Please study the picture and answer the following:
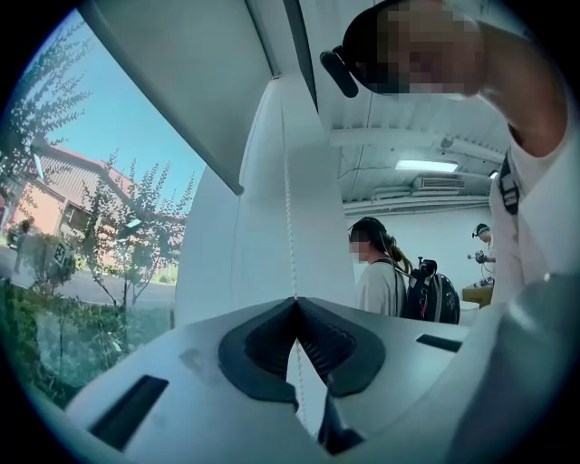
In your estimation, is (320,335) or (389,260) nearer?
(320,335)

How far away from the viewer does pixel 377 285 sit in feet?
1.481

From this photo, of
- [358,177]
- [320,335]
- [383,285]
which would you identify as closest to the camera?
[320,335]

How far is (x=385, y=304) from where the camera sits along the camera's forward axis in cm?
42.0

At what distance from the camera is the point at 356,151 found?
1509 mm

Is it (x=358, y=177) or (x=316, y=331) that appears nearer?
(x=316, y=331)

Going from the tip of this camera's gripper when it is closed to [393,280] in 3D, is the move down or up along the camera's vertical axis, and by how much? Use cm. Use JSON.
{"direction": "down", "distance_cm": 13.6}

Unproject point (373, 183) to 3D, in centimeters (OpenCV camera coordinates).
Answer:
(138.6, -82.3, 203.1)

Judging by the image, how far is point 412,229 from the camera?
2120mm

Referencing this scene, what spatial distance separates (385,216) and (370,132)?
1677 mm

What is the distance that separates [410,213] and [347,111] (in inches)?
89.48

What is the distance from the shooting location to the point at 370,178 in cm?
192.9

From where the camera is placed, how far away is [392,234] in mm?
2188

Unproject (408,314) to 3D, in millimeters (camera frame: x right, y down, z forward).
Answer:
(445, 316, 379)

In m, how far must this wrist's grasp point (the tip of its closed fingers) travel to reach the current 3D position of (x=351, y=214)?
2.574

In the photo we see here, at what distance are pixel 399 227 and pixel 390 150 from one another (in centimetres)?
145.5

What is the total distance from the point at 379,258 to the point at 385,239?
0.344 ft

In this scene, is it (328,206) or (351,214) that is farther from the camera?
(351,214)

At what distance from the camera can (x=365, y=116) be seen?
105.8 centimetres

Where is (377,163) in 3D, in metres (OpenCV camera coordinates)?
(1.222, -0.979, 1.639)

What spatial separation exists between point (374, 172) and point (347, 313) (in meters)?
2.341

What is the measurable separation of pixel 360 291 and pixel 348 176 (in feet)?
6.273

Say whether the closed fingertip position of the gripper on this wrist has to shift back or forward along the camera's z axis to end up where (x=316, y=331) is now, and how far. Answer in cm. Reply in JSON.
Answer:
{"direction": "back", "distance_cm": 3.5}

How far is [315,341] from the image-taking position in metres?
0.076

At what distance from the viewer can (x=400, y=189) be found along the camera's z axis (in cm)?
200.7

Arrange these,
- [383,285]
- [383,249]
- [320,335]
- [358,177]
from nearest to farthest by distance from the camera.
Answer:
[320,335]
[383,285]
[383,249]
[358,177]

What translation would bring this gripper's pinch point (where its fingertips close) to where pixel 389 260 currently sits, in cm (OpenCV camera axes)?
(42.5, 7.2, 41.5)
